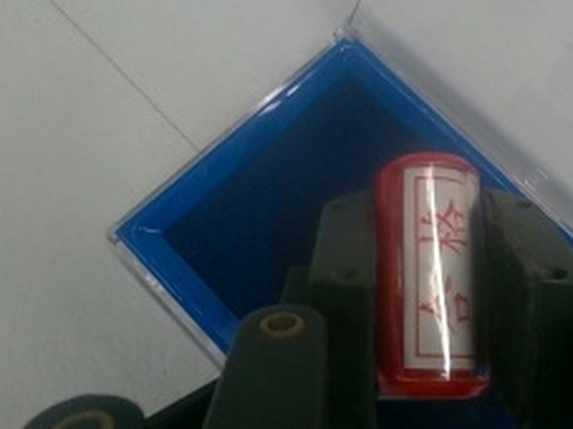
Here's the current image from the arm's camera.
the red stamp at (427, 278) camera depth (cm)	8
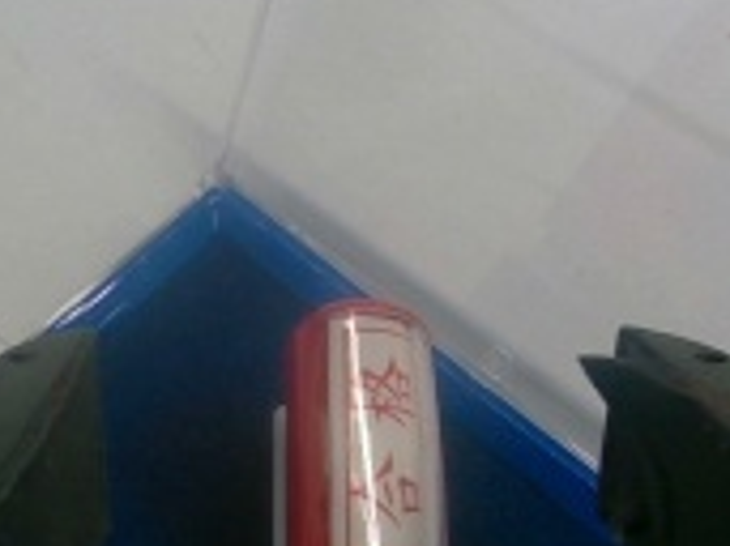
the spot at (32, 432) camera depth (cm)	8
